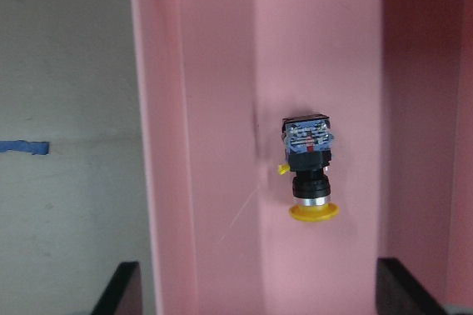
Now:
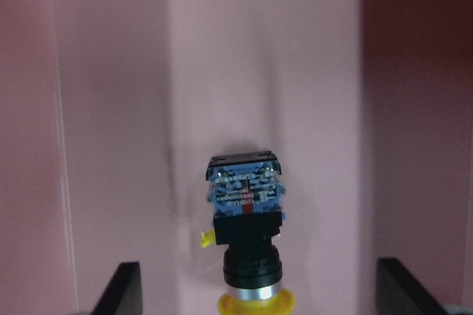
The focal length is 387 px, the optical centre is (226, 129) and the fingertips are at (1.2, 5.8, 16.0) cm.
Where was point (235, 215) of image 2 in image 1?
[302, 153]
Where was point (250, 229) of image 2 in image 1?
[311, 162]
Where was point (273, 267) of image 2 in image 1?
[325, 186]
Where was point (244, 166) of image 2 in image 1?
[308, 122]
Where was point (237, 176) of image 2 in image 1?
[304, 128]
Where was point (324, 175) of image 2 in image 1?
[357, 129]
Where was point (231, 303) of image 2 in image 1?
[297, 210]
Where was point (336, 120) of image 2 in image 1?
[365, 94]
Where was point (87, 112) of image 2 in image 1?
[201, 92]
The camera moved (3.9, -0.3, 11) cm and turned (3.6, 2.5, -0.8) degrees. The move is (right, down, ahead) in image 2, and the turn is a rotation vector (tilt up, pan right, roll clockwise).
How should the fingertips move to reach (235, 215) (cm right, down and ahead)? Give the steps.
Same point in image 1: (302, 153)
Lens distortion: small
Without the rotation = (302, 153) rotated by (-3.6, -2.5, 0.8) degrees = (284, 178)
Parallax in x = 284 − 235 = 49 px
Pixels from centre = 284 − 226 = 58 px
Depth = (focal length × move right − pixels from centre × move ahead) ÷ parallax = (387 × 3.9 − 58 × 11) ÷ 49 = (1509.3 − 638) ÷ 49 = 871.3 ÷ 49 = 17.8 cm
Right of the camera = (x − centre x) × depth ÷ focal length = (235 − 226) × 17.8 ÷ 387 = 0.4 cm
Down from the camera = (y − centre y) × depth ÷ focal length = (215 − 129) × 17.8 ÷ 387 = 4.0 cm
From the fingertips = (right, down, depth) − fingertips = (0.4, 4.0, 17.8) − (1.2, 5.8, 16.0) = (-0.8, -1.8, 1.8) cm
Is that point where the fingertips would close? no
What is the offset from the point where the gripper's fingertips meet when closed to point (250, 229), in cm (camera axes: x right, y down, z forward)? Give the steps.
Same point in image 1: (311, 162)
Lens distortion: small
Without the rotation = (311, 162) rotated by (-3.6, -2.5, 0.8) degrees = (293, 187)
Parallax in x = 293 − 250 = 43 px
Pixels from centre = 293 − 226 = 67 px
Depth = (focal length × move right − pixels from centre × move ahead) ÷ parallax = (387 × 3.9 − 67 × 11) ÷ 43 = (1509.3 − 737) ÷ 43 = 772.3 ÷ 43 = 18.0 cm
Right of the camera = (x − centre x) × depth ÷ focal length = (250 − 226) × 18.0 ÷ 387 = 1.1 cm
Down from the camera = (y − centre y) × depth ÷ focal length = (229 − 129) × 18.0 ÷ 387 = 4.7 cm
From the fingertips = (right, down, depth) − fingertips = (1.1, 4.7, 18.0) − (1.2, 5.8, 16.0) = (-0.1, -1.1, 2.0) cm
Is that point where the fingertips would close? no
